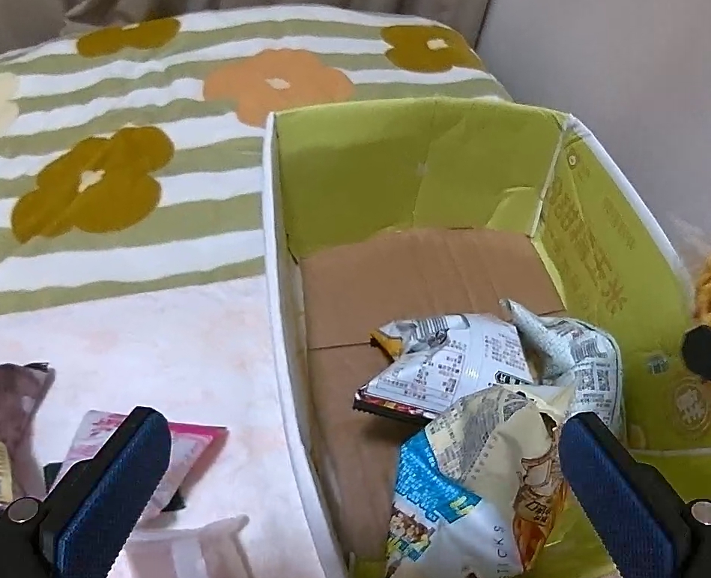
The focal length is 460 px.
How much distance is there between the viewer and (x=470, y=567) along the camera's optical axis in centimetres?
15.9

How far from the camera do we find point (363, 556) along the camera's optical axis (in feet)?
0.821

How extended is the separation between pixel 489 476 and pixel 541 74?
1.184 meters

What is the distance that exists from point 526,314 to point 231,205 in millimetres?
509

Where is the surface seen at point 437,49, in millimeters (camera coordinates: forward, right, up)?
(1017, 200, 590)

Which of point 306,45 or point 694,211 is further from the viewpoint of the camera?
point 306,45

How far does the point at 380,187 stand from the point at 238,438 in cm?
21.9

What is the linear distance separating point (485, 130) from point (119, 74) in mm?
858

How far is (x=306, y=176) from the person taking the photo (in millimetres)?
328

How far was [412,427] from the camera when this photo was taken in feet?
1.009

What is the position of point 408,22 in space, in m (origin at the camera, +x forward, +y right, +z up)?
(1.110, 0.142, 0.728)

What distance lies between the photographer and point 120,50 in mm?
877

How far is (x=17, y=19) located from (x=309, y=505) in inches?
60.67

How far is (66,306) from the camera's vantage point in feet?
1.092

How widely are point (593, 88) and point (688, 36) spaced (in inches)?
11.73

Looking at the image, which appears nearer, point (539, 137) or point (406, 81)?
point (539, 137)

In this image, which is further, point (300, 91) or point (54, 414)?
point (300, 91)

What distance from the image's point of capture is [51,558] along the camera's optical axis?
56 millimetres

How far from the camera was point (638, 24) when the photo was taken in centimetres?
70.8

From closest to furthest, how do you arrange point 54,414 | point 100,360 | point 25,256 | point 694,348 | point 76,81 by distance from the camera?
point 694,348 < point 54,414 < point 100,360 < point 25,256 < point 76,81

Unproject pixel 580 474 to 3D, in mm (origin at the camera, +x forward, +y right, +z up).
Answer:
(95, 54, -45)

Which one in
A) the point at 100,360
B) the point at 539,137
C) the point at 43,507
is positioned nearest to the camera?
the point at 43,507

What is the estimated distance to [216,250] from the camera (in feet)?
2.018
